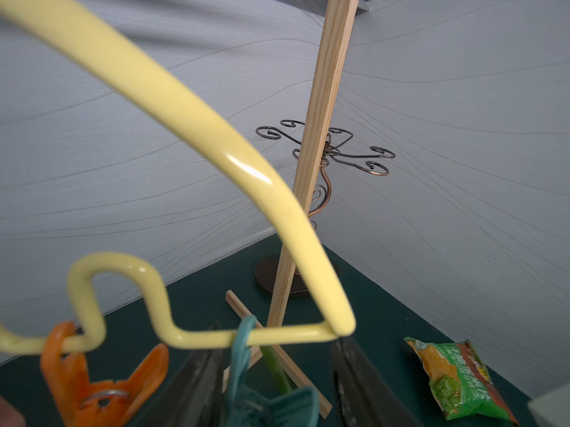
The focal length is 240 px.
Input: From where this photo was taken, how far away is the point at 532,257 in cm?
Output: 44.6 cm.
Input: Depth reading at the point at 387,273 in cm?
Output: 66.3 cm.
Input: How long would a straight line from the point at 188,255 to the point at 473,185 be in cm?
Output: 62.1 cm.
Input: The point at 0,141 is how far from the camera in cm?
Output: 27.6 cm.
Input: Depth check: which is nearer the camera, the point at 188,255 or the point at 473,185?
Output: The point at 473,185.
Input: Report the depth value at the point at 455,15. Give it in cm.
Output: 42.2 cm.
